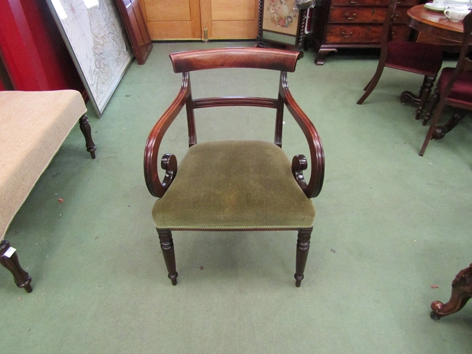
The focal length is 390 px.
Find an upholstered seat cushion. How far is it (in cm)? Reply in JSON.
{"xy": [233, 190], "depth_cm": 129.1}
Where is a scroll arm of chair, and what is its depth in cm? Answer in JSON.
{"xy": [311, 141], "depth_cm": 121.7}
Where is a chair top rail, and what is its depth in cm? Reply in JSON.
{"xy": [235, 59], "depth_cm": 143.2}
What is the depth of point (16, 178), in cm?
138.7
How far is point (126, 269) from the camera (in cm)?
156.8
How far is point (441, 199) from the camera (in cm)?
187.5
